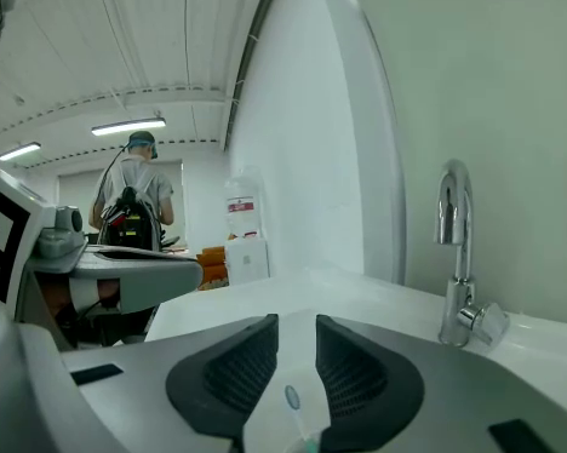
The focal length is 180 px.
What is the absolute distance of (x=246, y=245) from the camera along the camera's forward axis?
132.6 cm

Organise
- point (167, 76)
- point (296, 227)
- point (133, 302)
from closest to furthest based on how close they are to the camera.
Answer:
point (133, 302) < point (296, 227) < point (167, 76)

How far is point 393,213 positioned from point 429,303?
27.2cm

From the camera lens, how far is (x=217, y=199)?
4.234m

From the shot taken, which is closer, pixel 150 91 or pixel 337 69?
pixel 337 69

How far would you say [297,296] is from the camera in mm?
484

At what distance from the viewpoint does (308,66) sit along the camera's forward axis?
583mm

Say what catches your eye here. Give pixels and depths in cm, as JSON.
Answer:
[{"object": "person", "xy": [135, 201], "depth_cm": 80.5}]

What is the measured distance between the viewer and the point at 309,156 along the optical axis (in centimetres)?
65.5

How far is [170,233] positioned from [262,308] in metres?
4.537

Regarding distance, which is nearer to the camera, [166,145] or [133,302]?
[133,302]

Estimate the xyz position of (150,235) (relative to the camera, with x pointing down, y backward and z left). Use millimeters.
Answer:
(49, -896, 730)

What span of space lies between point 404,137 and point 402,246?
1.051 ft

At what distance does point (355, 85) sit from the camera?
42.7 cm

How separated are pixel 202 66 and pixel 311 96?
220.5 centimetres

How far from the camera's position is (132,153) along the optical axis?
992 millimetres

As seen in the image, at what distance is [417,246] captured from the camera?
42.8cm

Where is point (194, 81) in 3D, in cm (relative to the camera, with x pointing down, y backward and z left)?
(-197.0, -200.6, 124.6)
